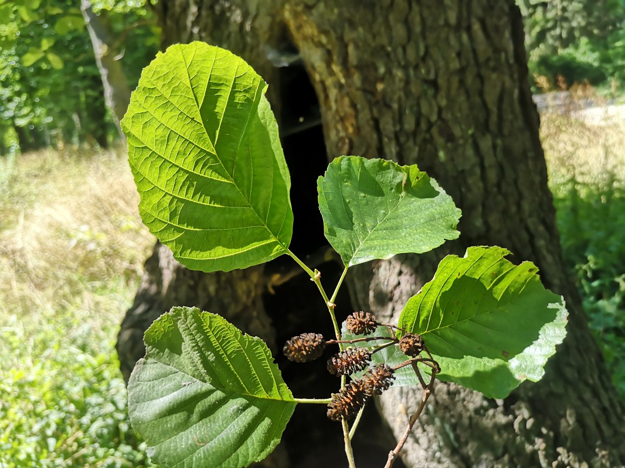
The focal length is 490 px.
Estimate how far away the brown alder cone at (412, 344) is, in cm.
45.1
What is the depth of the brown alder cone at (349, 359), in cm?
44.4
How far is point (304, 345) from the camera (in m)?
0.462
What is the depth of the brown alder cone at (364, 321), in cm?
47.5
